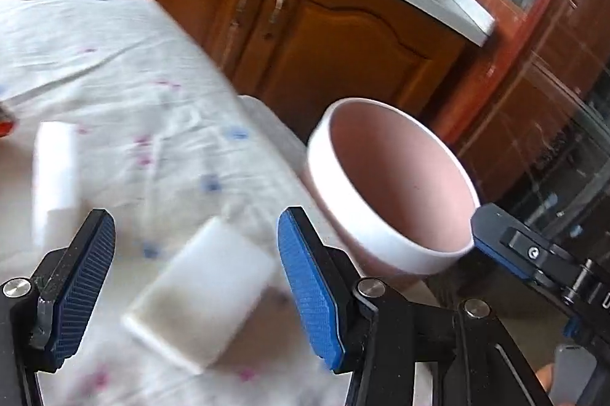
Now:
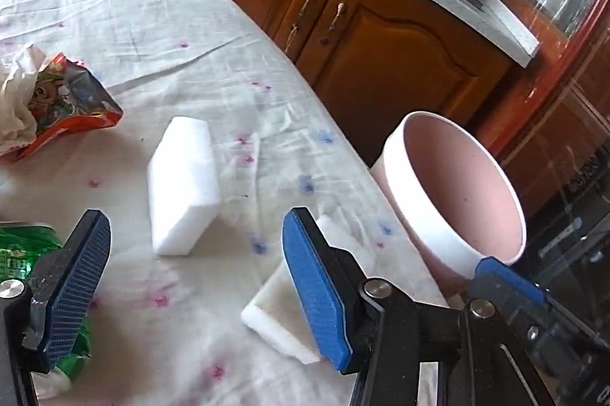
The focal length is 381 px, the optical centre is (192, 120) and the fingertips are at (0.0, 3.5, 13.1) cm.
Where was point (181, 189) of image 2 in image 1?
[49, 195]
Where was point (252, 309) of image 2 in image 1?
[130, 316]
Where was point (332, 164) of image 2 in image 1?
[244, 161]
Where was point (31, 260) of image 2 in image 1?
out of view
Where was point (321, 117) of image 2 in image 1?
[235, 112]
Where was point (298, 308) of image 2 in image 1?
[180, 316]
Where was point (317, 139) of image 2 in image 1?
[228, 136]
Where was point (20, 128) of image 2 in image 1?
out of view
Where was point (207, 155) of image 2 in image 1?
[72, 159]
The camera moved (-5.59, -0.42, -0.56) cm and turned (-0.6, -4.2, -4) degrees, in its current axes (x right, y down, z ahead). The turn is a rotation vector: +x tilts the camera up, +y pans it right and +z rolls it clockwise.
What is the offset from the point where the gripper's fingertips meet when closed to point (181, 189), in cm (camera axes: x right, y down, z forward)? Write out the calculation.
In image 1: (49, 195)
Lens distortion: too large to triangulate
Depth by eye ≈ 17.5 cm
Right of the camera = (x − centre x) × depth / focal length = (181 − 192) × 17.5 / 381 = -0.5 cm
Down from the camera = (y − centre y) × depth / focal length = (189 − 120) × 17.5 / 381 = 3.2 cm
From the fingertips = (right, down, depth) − fingertips = (-0.5, 3.2, 17.5) − (0.0, 3.5, 13.1) = (-0.5, -0.3, 4.4) cm
If I closed now, would that point be between the fingertips? no
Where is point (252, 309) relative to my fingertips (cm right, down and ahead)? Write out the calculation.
In image 1: (130, 316)
Lens distortion: too large to triangulate
Depth by eye ≈ 17.3 cm
Right of the camera ≈ 3.0 cm
Down from the camera ≈ 9.5 cm
From the fingertips = (right, down, depth) − fingertips = (3.0, 9.5, 17.3) − (0.0, 3.5, 13.1) = (3.0, 6.0, 4.2) cm
If I closed now, would that point be between the fingertips? no
